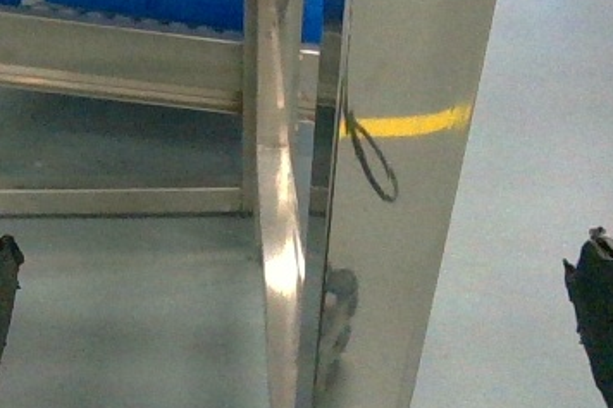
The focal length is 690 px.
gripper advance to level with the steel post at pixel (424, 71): 3.5 inches
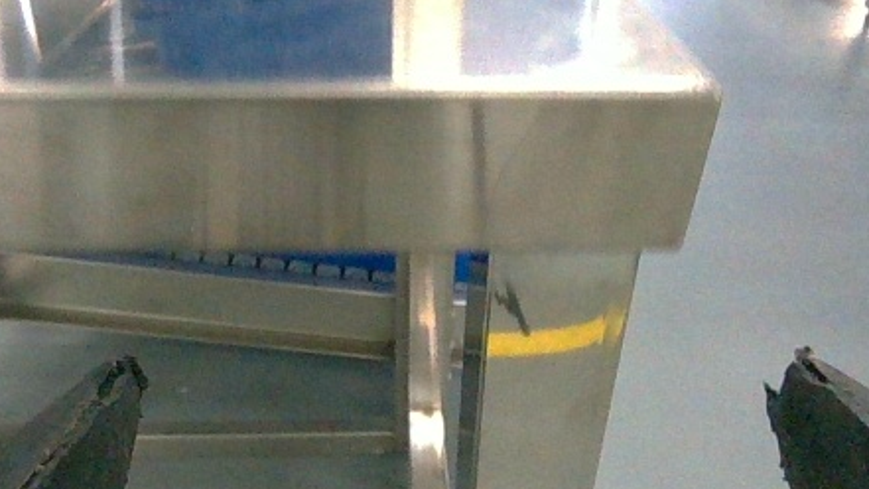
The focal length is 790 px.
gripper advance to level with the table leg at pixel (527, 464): 3.5 inches
